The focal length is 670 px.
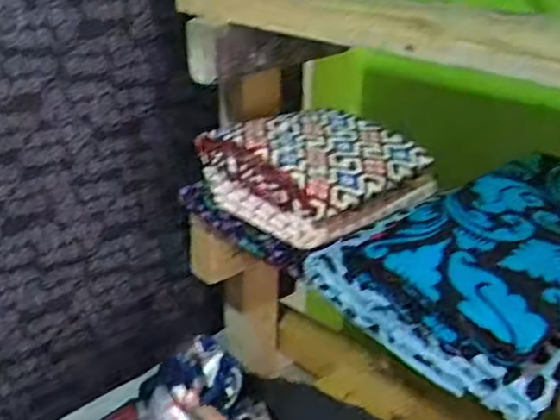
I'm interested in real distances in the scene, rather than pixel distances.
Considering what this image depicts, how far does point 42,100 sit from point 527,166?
44.7cm

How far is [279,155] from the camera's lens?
580 mm

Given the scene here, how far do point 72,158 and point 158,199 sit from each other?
4.93 inches

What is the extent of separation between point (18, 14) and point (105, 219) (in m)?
0.23

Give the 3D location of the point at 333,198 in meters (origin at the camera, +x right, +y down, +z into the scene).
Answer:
(0.044, -0.009, 0.558)

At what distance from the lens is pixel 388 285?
19.37 inches

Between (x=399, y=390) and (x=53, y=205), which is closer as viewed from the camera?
(x=53, y=205)

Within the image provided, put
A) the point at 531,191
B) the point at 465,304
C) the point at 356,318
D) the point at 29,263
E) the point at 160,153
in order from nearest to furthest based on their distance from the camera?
the point at 465,304
the point at 356,318
the point at 531,191
the point at 29,263
the point at 160,153

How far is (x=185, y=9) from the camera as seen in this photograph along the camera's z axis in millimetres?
630

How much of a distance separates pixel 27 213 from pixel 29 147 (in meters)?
0.07

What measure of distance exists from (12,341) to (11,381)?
0.05 meters

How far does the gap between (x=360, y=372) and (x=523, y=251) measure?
0.35m

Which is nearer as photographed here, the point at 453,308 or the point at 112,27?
the point at 453,308

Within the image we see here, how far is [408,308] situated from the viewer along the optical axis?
1.592ft

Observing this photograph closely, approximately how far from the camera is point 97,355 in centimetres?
75.6

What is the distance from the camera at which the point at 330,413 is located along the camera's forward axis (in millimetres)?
750

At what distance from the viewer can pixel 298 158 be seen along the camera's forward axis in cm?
59.6

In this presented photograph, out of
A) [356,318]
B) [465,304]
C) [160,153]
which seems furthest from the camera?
[160,153]

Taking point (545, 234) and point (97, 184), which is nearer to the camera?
point (545, 234)

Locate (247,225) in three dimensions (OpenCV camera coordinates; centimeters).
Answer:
(-3.0, 1.4, 61.7)

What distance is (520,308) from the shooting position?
1.475ft

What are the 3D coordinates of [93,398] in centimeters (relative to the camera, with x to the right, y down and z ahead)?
(-22.3, 22.5, 78.7)

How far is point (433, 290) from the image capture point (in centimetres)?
46.7
